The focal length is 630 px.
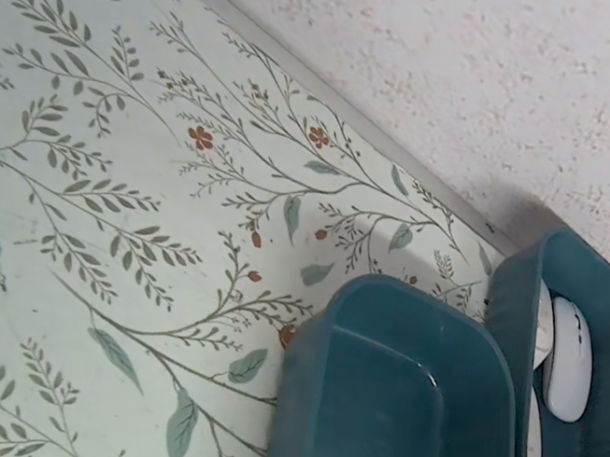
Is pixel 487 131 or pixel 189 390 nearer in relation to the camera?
pixel 189 390

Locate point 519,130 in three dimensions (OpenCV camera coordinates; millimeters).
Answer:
(177, -75, 510)

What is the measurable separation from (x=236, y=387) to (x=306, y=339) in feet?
0.167

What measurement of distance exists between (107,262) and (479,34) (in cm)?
28.8

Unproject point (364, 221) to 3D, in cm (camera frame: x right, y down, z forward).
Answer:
(4.6, -0.3, 47.6)

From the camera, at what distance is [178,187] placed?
1.327 feet

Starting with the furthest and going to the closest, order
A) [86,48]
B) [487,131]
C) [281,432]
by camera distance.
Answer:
[487,131], [86,48], [281,432]

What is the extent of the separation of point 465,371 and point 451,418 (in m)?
0.036

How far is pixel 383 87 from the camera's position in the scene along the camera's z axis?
20.43 inches

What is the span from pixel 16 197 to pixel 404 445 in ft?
0.874

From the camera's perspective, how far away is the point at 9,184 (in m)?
0.353

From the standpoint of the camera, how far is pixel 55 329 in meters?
0.339

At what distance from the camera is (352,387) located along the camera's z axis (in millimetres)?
416

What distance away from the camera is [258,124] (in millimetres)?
454

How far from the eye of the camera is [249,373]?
1.265 feet

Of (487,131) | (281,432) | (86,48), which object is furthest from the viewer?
(487,131)

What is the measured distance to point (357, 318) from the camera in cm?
41.3

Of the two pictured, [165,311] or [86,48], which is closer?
[165,311]

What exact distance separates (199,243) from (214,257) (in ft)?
0.037

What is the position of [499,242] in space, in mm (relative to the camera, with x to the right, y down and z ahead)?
(185, 13, 581)

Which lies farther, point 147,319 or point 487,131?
point 487,131

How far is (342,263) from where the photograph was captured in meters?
0.453

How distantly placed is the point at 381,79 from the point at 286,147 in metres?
0.108
